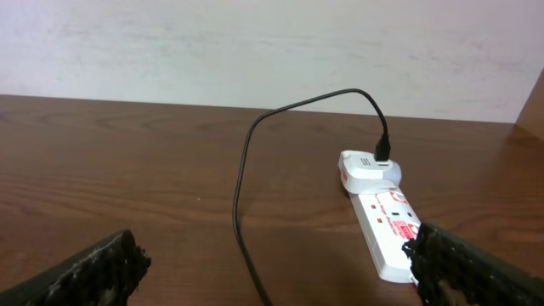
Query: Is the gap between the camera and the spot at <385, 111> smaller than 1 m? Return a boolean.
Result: True
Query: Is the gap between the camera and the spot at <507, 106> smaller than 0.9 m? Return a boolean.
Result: True
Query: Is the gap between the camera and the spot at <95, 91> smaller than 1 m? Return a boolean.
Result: True
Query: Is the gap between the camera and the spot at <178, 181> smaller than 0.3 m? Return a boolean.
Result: False
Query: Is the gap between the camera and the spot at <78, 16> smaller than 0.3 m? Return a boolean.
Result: False
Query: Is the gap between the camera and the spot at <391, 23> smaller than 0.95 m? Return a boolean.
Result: True
